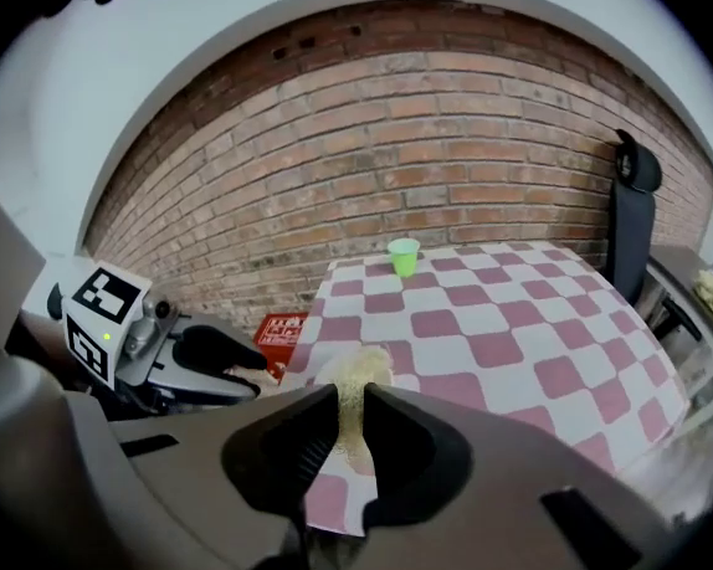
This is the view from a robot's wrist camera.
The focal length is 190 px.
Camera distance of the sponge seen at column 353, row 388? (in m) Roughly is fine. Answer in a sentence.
From where the picture was taken, the sponge seen at column 353, row 388 is about 0.11 m away.
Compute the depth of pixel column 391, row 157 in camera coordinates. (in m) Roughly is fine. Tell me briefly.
Pixel column 391, row 157 is at a depth of 0.44 m.
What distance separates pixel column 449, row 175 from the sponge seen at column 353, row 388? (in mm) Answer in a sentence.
The estimated distance from the sponge seen at column 353, row 388 to pixel column 449, row 175 is 560 mm.
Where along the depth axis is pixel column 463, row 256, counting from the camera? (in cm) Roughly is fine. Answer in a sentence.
Measured from the camera, pixel column 463, row 256 is 51 cm away.
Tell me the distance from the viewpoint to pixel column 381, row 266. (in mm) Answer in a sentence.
Measured from the camera, pixel column 381, row 266 is 545 mm away.
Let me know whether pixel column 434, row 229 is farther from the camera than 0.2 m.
yes
